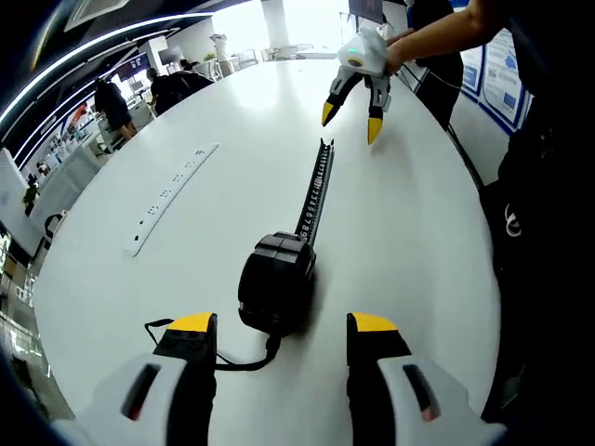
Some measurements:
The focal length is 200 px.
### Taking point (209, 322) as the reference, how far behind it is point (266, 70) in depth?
36 in, approximately.

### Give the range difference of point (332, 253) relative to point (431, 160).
I'd say -4 in.

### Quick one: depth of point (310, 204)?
Estimated at 10 in.

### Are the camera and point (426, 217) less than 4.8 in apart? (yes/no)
No.

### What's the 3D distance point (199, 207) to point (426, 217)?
Roughly 14 in in a straight line.

